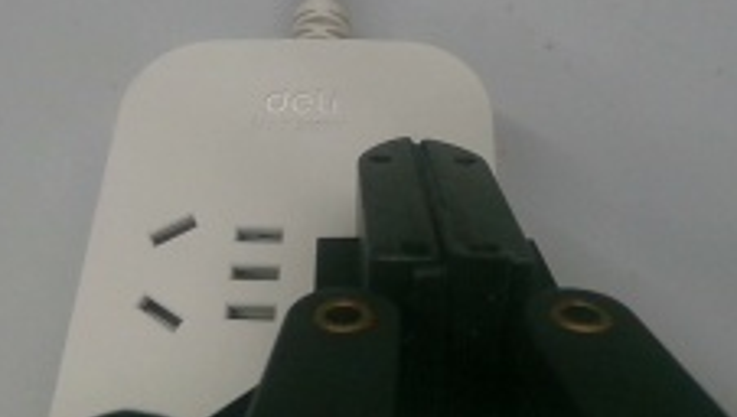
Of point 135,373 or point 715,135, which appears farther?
point 715,135

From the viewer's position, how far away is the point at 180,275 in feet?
0.39

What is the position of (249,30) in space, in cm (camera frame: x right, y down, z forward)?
(-3.0, -4.5, 17.4)

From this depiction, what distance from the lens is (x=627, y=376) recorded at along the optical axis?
0.06m

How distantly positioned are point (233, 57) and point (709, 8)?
0.12 meters

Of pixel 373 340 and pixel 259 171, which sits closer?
pixel 373 340

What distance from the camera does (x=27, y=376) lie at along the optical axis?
13.9cm

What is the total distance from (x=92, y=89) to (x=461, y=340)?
4.90 inches

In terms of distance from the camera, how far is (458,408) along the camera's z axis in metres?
0.08

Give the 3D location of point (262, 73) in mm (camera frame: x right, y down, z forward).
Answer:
(-21, -27, 140)

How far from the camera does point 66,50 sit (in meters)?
0.17

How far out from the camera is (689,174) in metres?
0.16

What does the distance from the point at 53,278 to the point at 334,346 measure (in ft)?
0.33

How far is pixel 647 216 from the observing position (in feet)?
0.51

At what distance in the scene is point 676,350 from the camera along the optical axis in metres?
0.14

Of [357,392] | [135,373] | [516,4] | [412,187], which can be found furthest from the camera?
[516,4]

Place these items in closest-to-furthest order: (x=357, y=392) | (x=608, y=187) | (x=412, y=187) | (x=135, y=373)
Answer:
1. (x=357, y=392)
2. (x=412, y=187)
3. (x=135, y=373)
4. (x=608, y=187)

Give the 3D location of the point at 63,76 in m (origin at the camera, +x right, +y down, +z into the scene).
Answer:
(-0.075, -0.032, 0.168)

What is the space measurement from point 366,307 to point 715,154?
118mm

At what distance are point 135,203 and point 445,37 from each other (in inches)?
3.45

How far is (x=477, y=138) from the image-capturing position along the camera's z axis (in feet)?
0.39

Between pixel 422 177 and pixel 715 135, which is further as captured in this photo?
pixel 715 135
